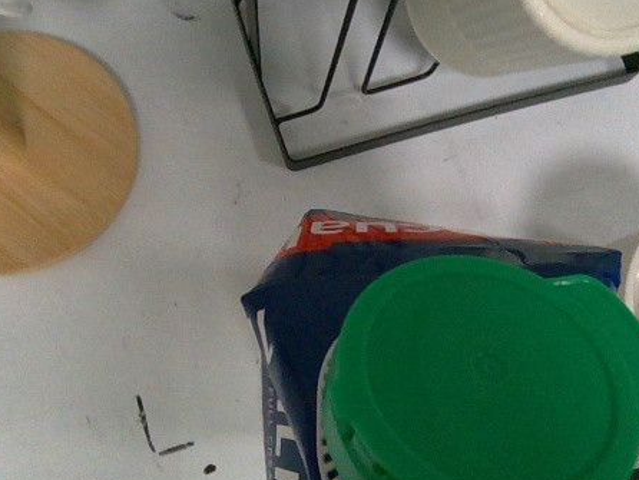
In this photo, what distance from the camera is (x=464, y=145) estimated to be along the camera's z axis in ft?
1.07

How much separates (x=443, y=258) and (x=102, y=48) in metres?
0.30

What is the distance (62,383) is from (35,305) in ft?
0.13

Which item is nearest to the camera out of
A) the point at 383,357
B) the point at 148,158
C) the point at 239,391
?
the point at 383,357

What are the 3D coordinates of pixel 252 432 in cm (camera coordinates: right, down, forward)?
(-3.2, 9.4, 27.8)

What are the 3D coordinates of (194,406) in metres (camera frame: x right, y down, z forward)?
(-0.061, 0.081, 0.278)

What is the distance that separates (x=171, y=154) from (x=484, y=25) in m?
0.17

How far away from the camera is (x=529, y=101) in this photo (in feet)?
1.08

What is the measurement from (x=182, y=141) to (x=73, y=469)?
0.17 meters

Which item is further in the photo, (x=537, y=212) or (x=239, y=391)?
(x=537, y=212)

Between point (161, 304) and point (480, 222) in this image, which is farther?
point (480, 222)

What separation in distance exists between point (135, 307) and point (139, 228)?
0.04 metres

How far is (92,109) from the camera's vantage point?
0.30m

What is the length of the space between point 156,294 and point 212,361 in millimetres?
44

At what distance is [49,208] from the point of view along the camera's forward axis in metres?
0.28

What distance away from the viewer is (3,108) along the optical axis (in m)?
0.29

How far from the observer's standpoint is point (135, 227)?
297 mm

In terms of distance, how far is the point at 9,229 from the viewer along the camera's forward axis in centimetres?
27.9

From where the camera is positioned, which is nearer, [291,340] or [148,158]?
[291,340]

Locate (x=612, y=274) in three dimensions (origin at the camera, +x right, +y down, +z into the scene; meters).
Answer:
(0.047, 0.005, 0.089)

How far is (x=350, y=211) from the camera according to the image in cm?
31.0

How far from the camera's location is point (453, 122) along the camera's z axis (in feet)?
1.05

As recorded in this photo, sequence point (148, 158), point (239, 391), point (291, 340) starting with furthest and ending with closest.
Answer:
point (148, 158)
point (239, 391)
point (291, 340)
